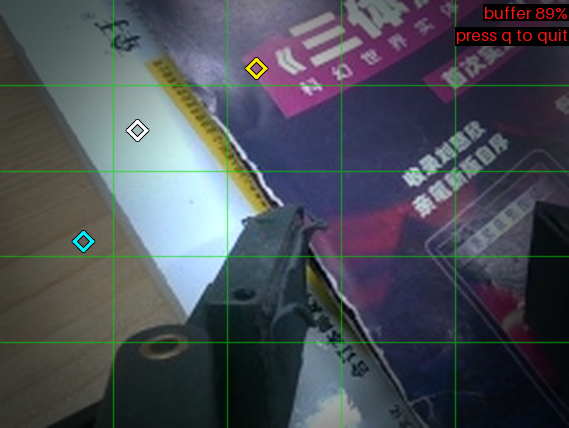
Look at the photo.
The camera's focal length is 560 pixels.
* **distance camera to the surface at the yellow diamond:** 15 centimeters
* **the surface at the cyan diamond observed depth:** 15 centimeters
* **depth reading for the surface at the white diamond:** 14 centimeters
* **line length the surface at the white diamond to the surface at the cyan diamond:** 3 centimeters
